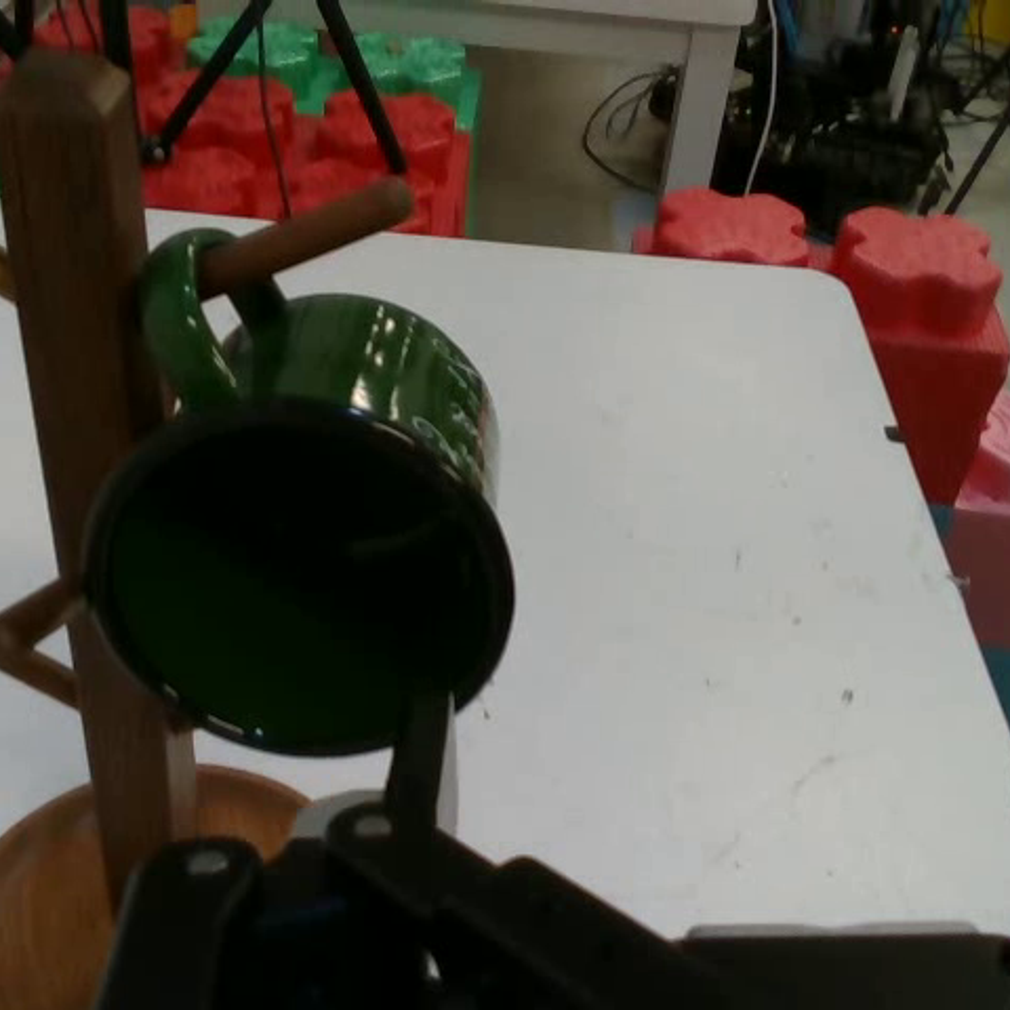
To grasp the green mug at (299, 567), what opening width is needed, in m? Looks like 0.079 m.
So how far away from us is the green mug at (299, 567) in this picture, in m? The camera is 0.331 m from the green mug at (299, 567).
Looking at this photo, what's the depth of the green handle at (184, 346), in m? Roughly 0.251 m from the viewpoint.
